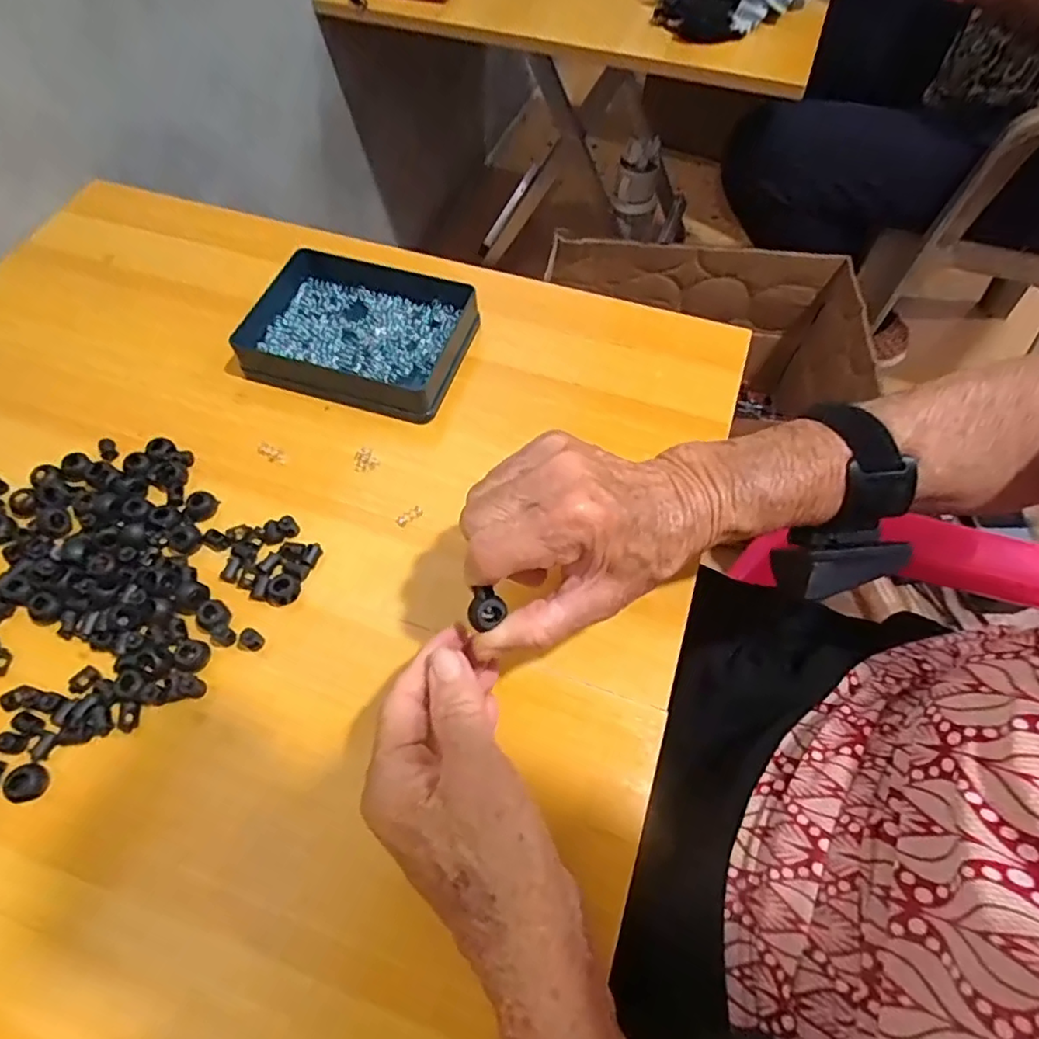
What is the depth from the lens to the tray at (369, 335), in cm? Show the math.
Edge pixels: (252, 306), (462, 361)
Real size parallel to the image plane ≈ 16.0 cm
Size in pixels = √((462 - 252)² + (361 - 306)²) = 217 px
Focal length ≈ 610 px
Depth = focal length × real size / size in pixels = 610 × 16.0 / 217 = 45.0 cm
